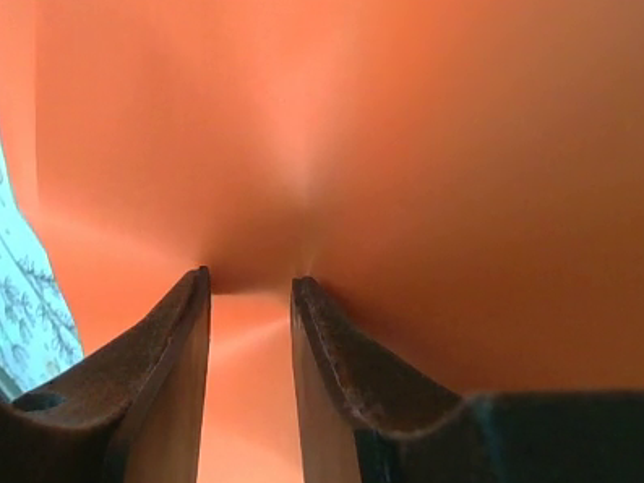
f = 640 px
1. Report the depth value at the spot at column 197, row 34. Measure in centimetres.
15.1 cm
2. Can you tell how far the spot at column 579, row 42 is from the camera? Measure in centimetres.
11.1 cm
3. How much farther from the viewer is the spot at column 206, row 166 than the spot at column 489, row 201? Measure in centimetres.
2.9 cm
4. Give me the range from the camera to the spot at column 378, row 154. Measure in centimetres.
13.6 cm
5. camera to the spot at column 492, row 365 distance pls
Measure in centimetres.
13.9 cm
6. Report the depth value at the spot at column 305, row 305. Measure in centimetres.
12.2 cm
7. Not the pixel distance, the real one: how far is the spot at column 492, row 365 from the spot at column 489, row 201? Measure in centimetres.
3.5 cm
